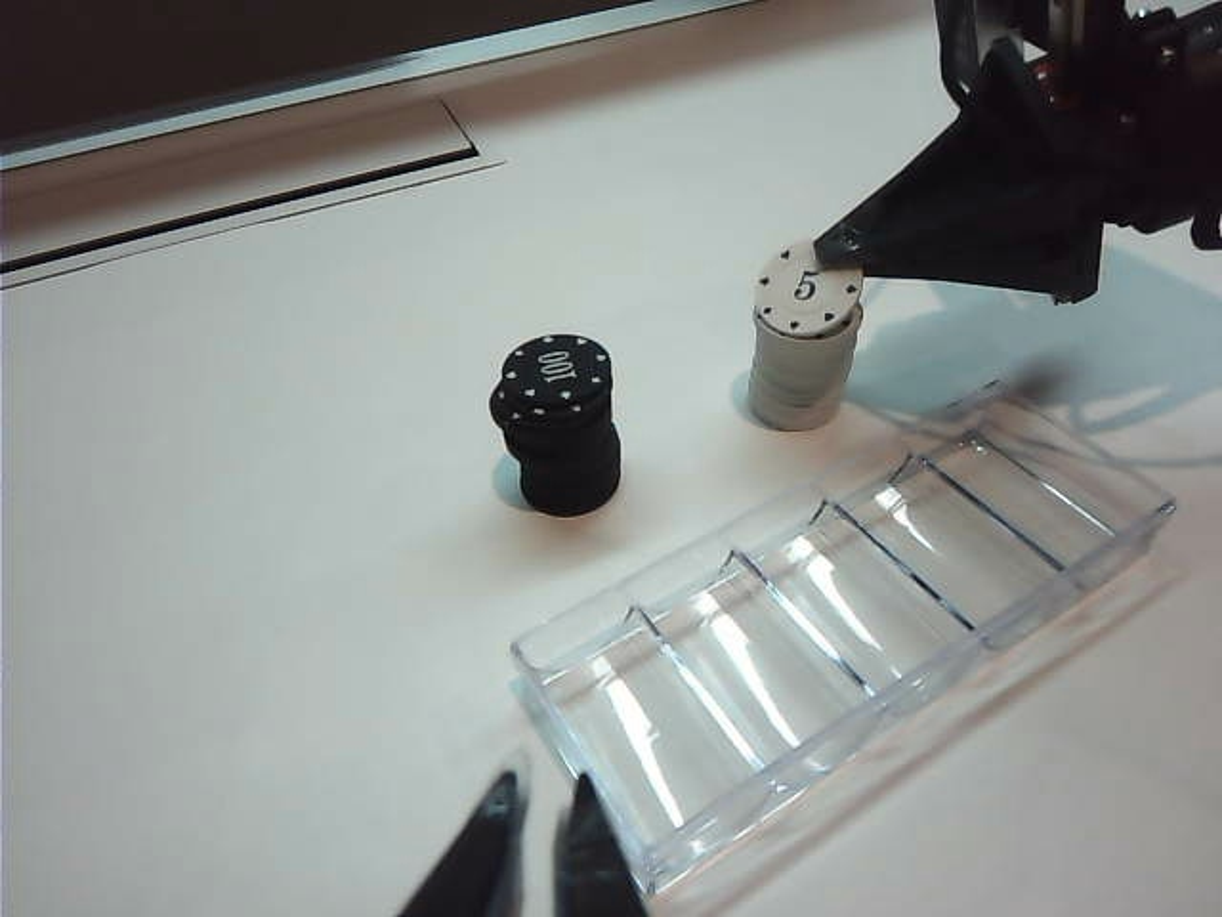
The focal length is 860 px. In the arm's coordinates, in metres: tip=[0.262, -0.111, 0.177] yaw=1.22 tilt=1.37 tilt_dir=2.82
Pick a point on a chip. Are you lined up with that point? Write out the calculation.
Chip: at (804, 289)
Spot straight below the gripper: below the image
Gap right in the image: about 0.063 m
Gap up in the image: about 0.236 m
Image right, in the arm's axes = (cos(yaw), sin(yaw)) = (cos(1.22), sin(1.22)) = (0.344, 0.939)
Image up, in the arm's axes = (-sin(yaw), cos(yaw)) = (-0.939, 0.344)
Move = gap right * image right + gap up * image up = 0.063 * (0.344, 0.939) + 0.236 * (-0.939, 0.344) = (-0.200, 0.140) m
Goal = tip + move = (0.262, -0.111) + (-0.200, 0.140) = (0.062, 0.029) m
Distance to move = sqrt((-0.200)^2 + 0.140^2) = 0.244 m
Lined up (within 0.02 m)? 0.244 >= 0.02, so no
